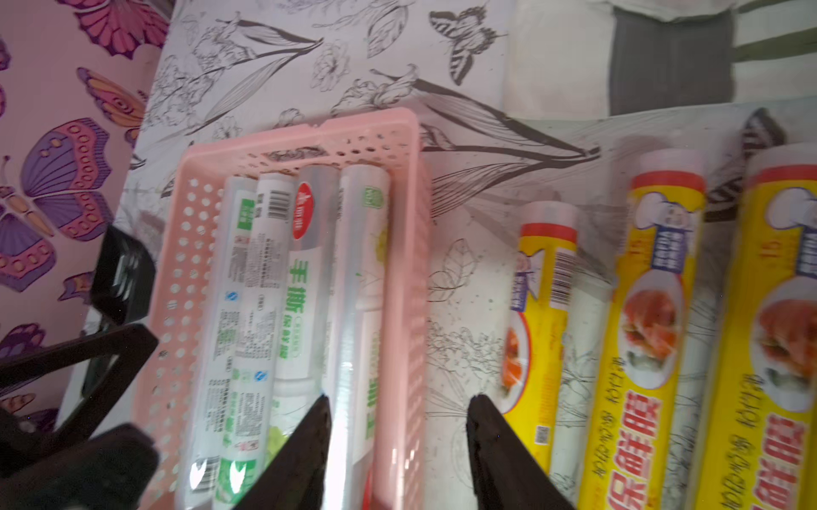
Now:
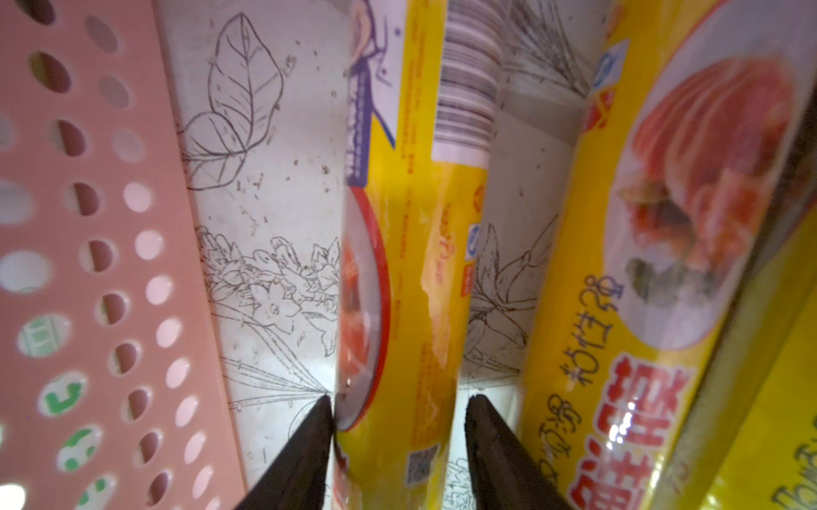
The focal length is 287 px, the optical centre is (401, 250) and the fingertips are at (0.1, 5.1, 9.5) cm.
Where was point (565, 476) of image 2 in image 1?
[611, 450]
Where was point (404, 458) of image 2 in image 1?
[534, 428]
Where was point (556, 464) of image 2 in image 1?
[607, 445]
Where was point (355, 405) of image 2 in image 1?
[512, 399]
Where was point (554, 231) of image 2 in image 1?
[601, 340]
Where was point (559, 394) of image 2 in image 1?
[605, 410]
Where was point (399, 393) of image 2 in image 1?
[534, 395]
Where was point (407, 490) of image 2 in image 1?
[535, 445]
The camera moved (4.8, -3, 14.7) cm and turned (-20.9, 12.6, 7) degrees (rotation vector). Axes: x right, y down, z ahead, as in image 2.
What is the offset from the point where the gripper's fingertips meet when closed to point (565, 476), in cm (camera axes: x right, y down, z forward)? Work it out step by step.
Match in image 1: (611, 450)
Lens distortion: small
Without the rotation = (611, 450) rotated by (20.9, -12.6, -7) degrees = (517, 292)
Disparity in y = 292 - 476 = -184 px
Pixels from centre = 292 - 250 = 42 px
Depth = (focal length * move down - pixels from centre * move ahead) / disparity = (287 * (-3) - 42 * 14.7) / (-184) = (-861 - 617.4) / (-184) = -1478.4 / (-184) = 8.0 cm
Right of the camera: about 4.6 cm
Down from the camera: about 5.9 cm
Offset = (right, down, depth) - fingertips = (4.6, 5.9, 8.0) - (0.1, 5.1, 9.5) = (4.5, 0.8, -1.5) cm
If I closed now, would that point be between the fingertips? maybe
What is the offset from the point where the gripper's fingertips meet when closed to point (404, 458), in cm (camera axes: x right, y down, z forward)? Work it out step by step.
Match in image 1: (534, 428)
Lens distortion: small
Without the rotation = (534, 428) rotated by (20.9, -12.6, -7) degrees = (463, 288)
Disparity in y = 288 - 458 = -170 px
Pixels from centre = 288 - 250 = 38 px
Depth = (focal length * move down - pixels from centre * move ahead) / disparity = (287 * (-3) - 38 * 14.7) / (-170) = (-861 - 558.6) / (-170) = -1419.6 / (-170) = 8.4 cm
Right of the camera: about 0.1 cm
Down from the camera: about 5.7 cm
Offset = (right, down, depth) - fingertips = (0.1, 5.7, 8.4) - (0.1, 5.1, 9.5) = (0.0, 0.6, -1.1) cm
If I closed now, would that point be between the fingertips? yes
